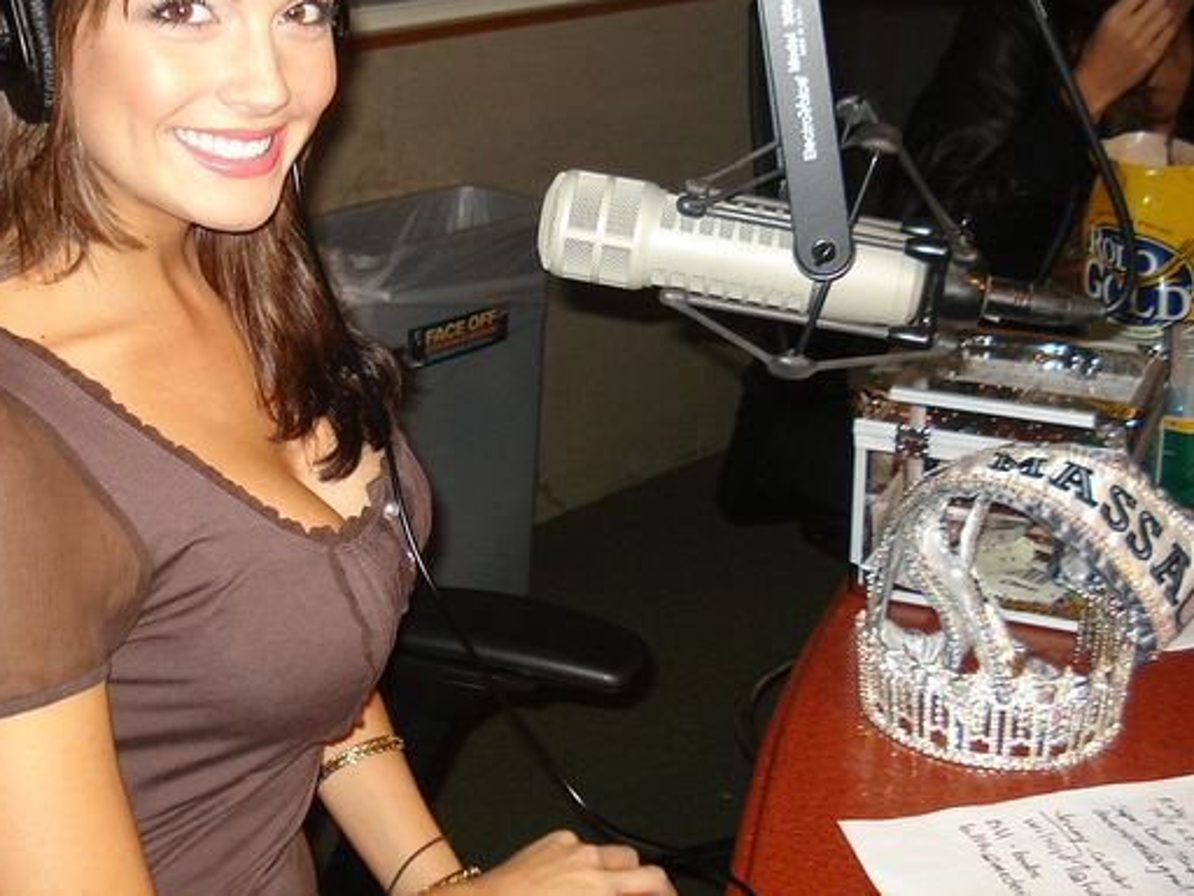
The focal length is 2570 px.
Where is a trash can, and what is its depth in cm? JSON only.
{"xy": [458, 358], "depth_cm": 280.3}
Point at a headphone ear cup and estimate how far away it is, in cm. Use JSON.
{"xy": [10, 26], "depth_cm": 141.7}
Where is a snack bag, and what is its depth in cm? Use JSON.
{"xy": [1169, 288], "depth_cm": 176.8}
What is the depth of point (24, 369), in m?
1.431
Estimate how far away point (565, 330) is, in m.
3.327
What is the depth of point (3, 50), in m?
1.426
